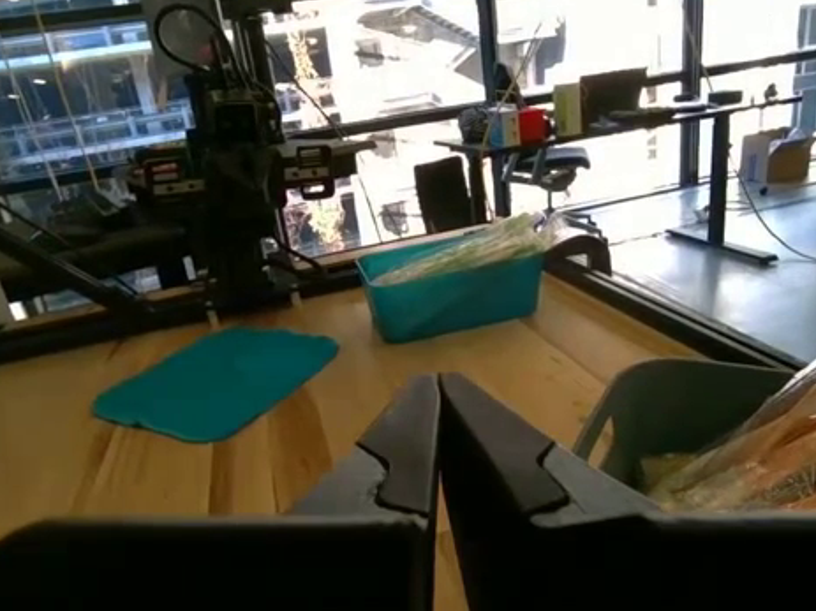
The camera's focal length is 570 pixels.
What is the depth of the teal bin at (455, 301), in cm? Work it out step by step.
True size ≈ 17.9 cm
Edges: (369, 302), (542, 265)
Size in pixels = √((542 - 369)² + (302 - 265)²) = 177 px
Distance = focal length × true size / size in pixels = 570 × 17.9 / 177 = 57.6 cm
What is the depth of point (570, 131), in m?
2.474
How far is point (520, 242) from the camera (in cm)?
57.0
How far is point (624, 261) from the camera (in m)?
3.237
